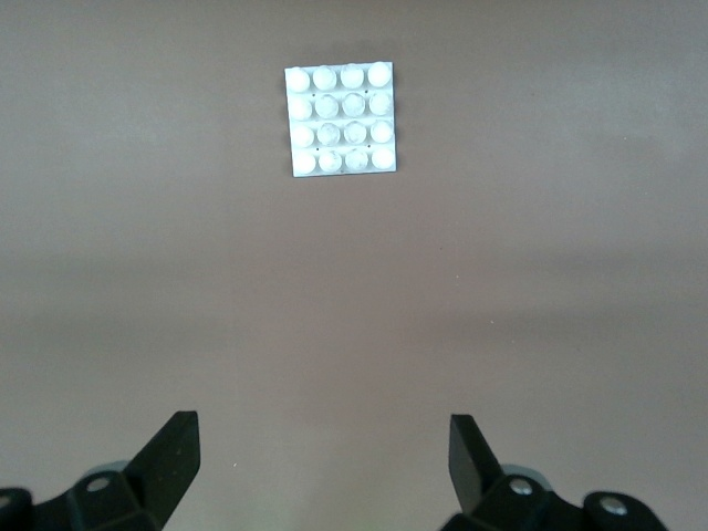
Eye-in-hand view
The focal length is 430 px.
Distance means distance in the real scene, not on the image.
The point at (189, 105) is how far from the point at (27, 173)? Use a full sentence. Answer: The point at (189, 105) lies at a distance from the point at (27, 173) of about 23.4 cm.
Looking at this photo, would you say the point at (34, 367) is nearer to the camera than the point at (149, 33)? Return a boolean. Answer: False
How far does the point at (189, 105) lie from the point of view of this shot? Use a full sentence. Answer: The camera depth at the point at (189, 105) is 52.7 cm.
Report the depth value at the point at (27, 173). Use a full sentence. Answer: Seen from the camera, the point at (27, 173) lies at a depth of 54.8 cm.
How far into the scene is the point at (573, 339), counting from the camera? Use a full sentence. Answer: The range from the camera to the point at (573, 339) is 58.7 cm.
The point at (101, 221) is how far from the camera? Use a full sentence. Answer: The point at (101, 221) has a depth from the camera of 56.1 cm.
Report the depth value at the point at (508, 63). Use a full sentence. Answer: Relative to the camera, the point at (508, 63) sits at a depth of 51.1 cm.
